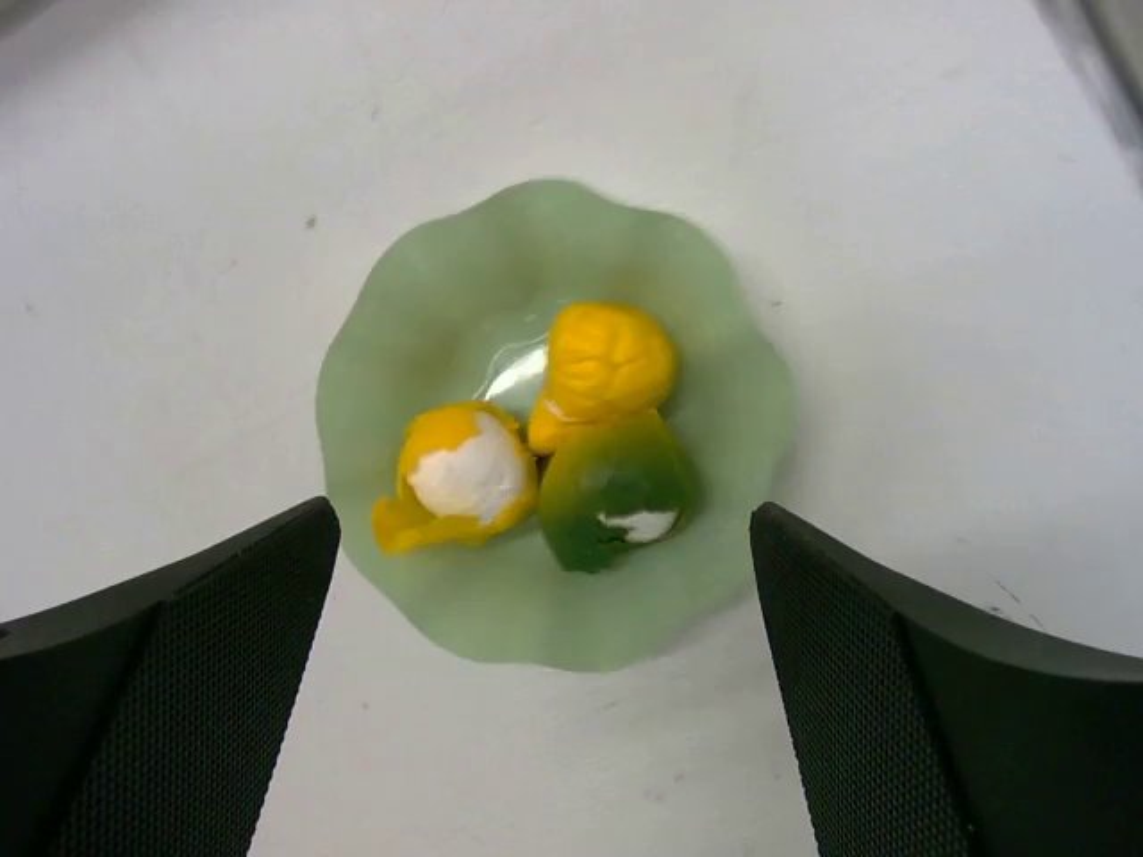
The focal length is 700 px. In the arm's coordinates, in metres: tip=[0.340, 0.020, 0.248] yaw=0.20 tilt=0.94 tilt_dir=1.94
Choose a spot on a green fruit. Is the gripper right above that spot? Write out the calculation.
Green fruit: pixel (620, 482)
Spot straight below the gripper: (642, 490)
Offset right in the picture ≈ -0.011 m
Offset up in the picture ≈ 0.003 m
Picture right, in the arm's axes = (cos(yaw), sin(yaw)) = (cos(0.20), sin(0.20)) = (0.980, 0.199)
Picture up, in the arm's axes = (-sin(yaw), cos(yaw)) = (-0.199, 0.980)
Move = offset right × picture right + offset up × picture up = -0.011 × (0.980, 0.199) + 0.003 × (-0.199, 0.980) = (-0.011, 0.001) m
New position = tip + move = (0.340, 0.020) + (-0.011, 0.001) = (0.329, 0.021) m
Length of the move = √((-0.011)² + 0.001²) = 0.011 m
Lined up (within 0.02 m)? 0.011 < 0.02, so yes
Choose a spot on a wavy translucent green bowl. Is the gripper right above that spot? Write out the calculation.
Wavy translucent green bowl: pixel (454, 311)
Spot straight below the gripper: (642, 490)
Offset right in the picture ≈ -0.103 m
Offset up in the picture ≈ 0.090 m
Picture right, in the arm's axes = (cos(yaw), sin(yaw)) = (cos(0.20), sin(0.20)) = (0.980, 0.199)
Picture up, in the arm's axes = (-sin(yaw), cos(yaw)) = (-0.199, 0.980)
Move = offset right × picture right + offset up × picture up = -0.103 × (0.980, 0.199) + 0.090 × (-0.199, 0.980) = (-0.119, 0.068) m
New position = tip + move = (0.340, 0.020) + (-0.119, 0.068) = (0.221, 0.088) m
Length of the move = √((-0.119)² + 0.068²) = 0.137 m
Lined up (within 0.02 m)? 0.137 ≥ 0.02, so no
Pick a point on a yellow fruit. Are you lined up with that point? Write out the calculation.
Yellow fruit: pixel (613, 365)
Spot straight below the gripper: (642, 490)
Offset right in the picture ≈ -0.015 m
Offset up in the picture ≈ 0.056 m
Picture right, in the arm's axes = (cos(yaw), sin(yaw)) = (cos(0.20), sin(0.20)) = (0.980, 0.199)
Picture up, in the arm's axes = (-sin(yaw), cos(yaw)) = (-0.199, 0.980)
Move = offset right × picture right + offset up × picture up = -0.015 × (0.980, 0.199) + 0.056 × (-0.199, 0.980) = (-0.026, 0.052) m
New position = tip + move = (0.340, 0.020) + (-0.026, 0.052) = (0.314, 0.072) m
Length of the move = √((-0.026)² + 0.052²) = 0.058 m
Lined up (within 0.02 m)? 0.058 ≥ 0.02, so no
